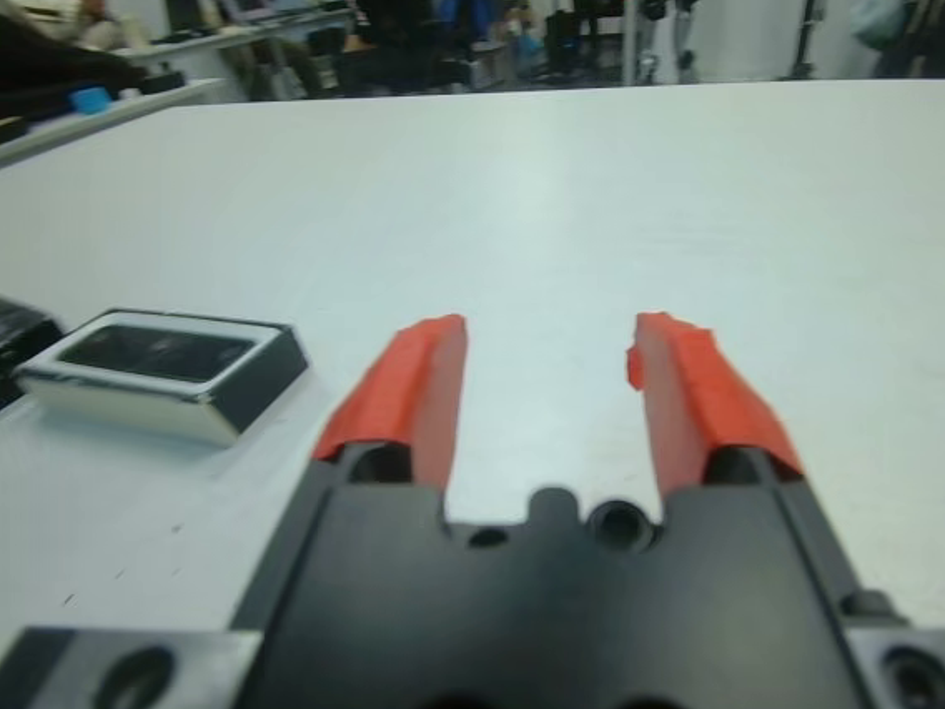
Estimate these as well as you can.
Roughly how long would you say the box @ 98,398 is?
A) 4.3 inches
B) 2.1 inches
A
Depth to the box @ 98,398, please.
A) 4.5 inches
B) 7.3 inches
B
